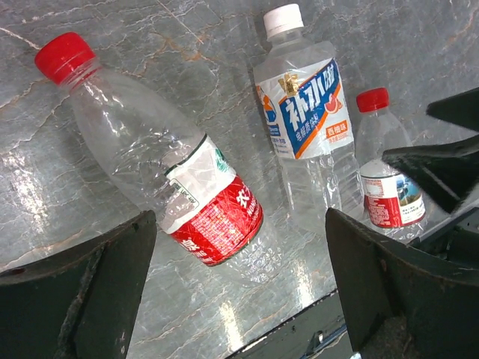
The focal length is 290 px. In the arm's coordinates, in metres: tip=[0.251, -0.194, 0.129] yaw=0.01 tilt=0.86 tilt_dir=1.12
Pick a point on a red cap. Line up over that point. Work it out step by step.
Red cap: pixel (66, 56)
Spot straight below the gripper: (196, 198)
Offset right in the image ≈ -0.076 m
Offset up in the image ≈ 0.089 m
Image right, in the arm's axes = (cos(yaw), sin(yaw)) = (cos(0.01), sin(0.01)) = (1.000, 0.010)
Image up, in the arm's axes = (-sin(yaw), cos(yaw)) = (-0.010, 1.000)
Move = offset right * image right + offset up * image up = -0.076 * (1.000, 0.010) + 0.089 * (-0.010, 1.000) = (-0.077, 0.088) m
New position = tip + move = (0.251, -0.194) + (-0.077, 0.088) = (0.174, -0.106) m
Distance to move = sqrt((-0.077)^2 + 0.088^2) = 0.117 m
Lined up before moving (within 0.02 m)? 0.117 >= 0.02, so no
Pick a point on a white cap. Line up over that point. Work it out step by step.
White cap: pixel (284, 19)
Spot straight below the gripper: (196, 198)
Offset right in the image ≈ 0.075 m
Offset up in the image ≈ 0.137 m
Image right, in the arm's axes = (cos(yaw), sin(yaw)) = (cos(0.01), sin(0.01)) = (1.000, 0.010)
Image up, in the arm's axes = (-sin(yaw), cos(yaw)) = (-0.010, 1.000)
Move = offset right * image right + offset up * image up = 0.075 * (1.000, 0.010) + 0.137 * (-0.010, 1.000) = (0.074, 0.138) m
New position = tip + move = (0.251, -0.194) + (0.074, 0.138) = (0.325, -0.056) m
Distance to move = sqrt(0.074^2 + 0.138^2) = 0.157 m
Lined up before moving (within 0.02 m)? 0.157 >= 0.02, so no
